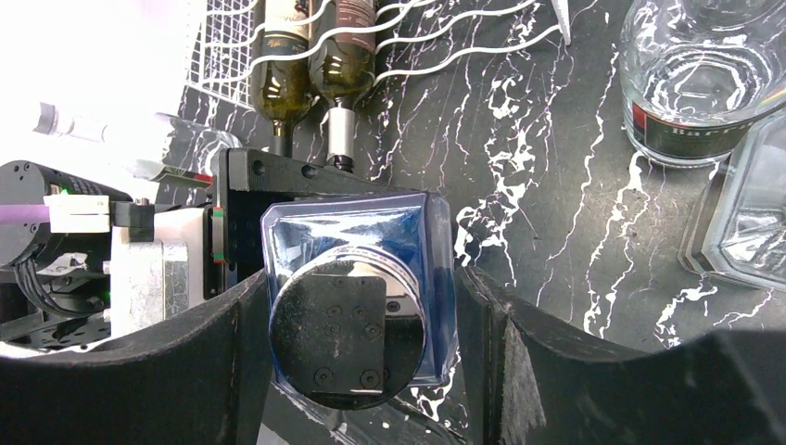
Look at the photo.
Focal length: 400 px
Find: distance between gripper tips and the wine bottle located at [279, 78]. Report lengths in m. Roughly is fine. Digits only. 0.39
